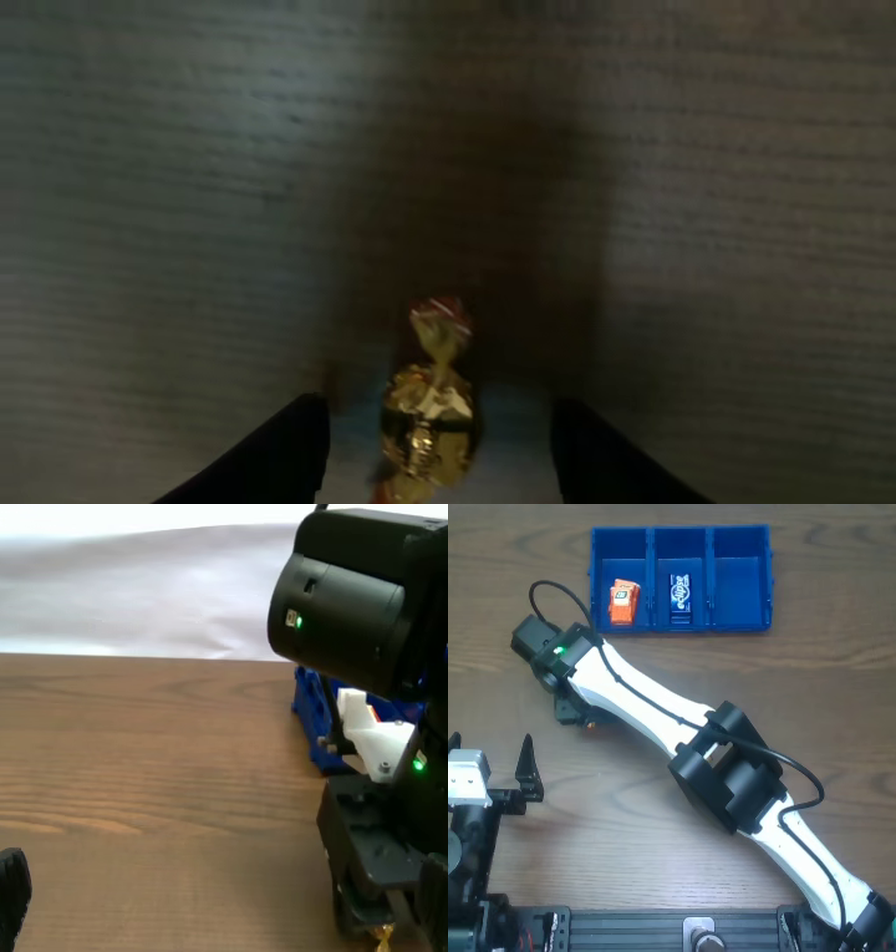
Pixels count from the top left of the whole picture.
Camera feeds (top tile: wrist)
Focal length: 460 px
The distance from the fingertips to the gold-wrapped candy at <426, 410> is 0.018 metres.
